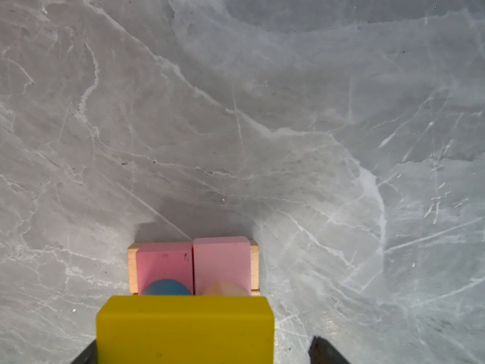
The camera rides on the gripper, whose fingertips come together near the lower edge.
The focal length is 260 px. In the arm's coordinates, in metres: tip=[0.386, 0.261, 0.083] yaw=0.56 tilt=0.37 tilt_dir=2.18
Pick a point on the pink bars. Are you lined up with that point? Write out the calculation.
Pink bars: pixel (221, 257)
Spot straight below the gripper: (206, 352)
Offset right in the image ≈ 0.007 m
Offset up in the image ≈ 0.023 m
Image right, in the arm's axes = (cos(yaw), sin(yaw)) = (cos(0.56), sin(0.56)) = (0.847, 0.531)
Image up, in the arm's axes = (-sin(yaw), cos(yaw)) = (-0.531, 0.847)
Move = offset right · image right + offset up · image up = 0.007 · (0.847, 0.531) + 0.023 · (-0.531, 0.847) = (-0.006, 0.023) m
New position = tip + move = (0.386, 0.261) + (-0.006, 0.023) = (0.380, 0.284) m
Distance to move = √((-0.006)² + 0.023²) = 0.024 m
Lined up (within 0.02 m)? 0.024 ≥ 0.02, so no
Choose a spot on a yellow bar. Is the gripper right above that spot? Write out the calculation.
Yellow bar: pixel (184, 352)
Spot straight below the gripper: (206, 352)
Offset right in the image ≈ -0.008 m
Offset up in the image ≈ 0.006 m
Image right, in the arm's axes = (cos(yaw), sin(yaw)) = (cos(0.56), sin(0.56)) = (0.847, 0.531)
Image up, in the arm's axes = (-sin(yaw), cos(yaw)) = (-0.531, 0.847)
Move = offset right · image right + offset up · image up = -0.008 · (0.847, 0.531) + 0.006 · (-0.531, 0.847) = (-0.010, 0.001) m
New position = tip + move = (0.386, 0.261) + (-0.010, 0.001) = (0.376, 0.262) m
Distance to move = √((-0.010)² + 0.001²) = 0.010 m
Lined up (within 0.02 m)? 0.010 < 0.02, so yes
